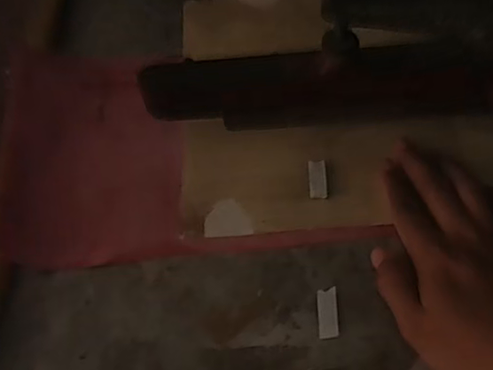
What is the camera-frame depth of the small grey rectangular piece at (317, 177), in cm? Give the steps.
Opposite edges: (317, 160), (319, 200)
True span across the line of sight ≈ 2.8 cm
Span in the image = √((319 - 317)² + (200 - 160)²) = 40 px
Focal length ≈ 570 px
Distance = focal length · true span / span in the image = 570 · 2.8 / 40 = 39.9 cm
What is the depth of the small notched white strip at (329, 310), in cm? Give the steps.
Opposite edges: (326, 289), (330, 339)
True span across the line of sight ≈ 3.1 cm
Span in the image = √((330 - 326)² + (339 - 289)²) = 50 px
Distance = focal length · true span / span in the image = 570 · 3.1 / 50 = 35.3 cm
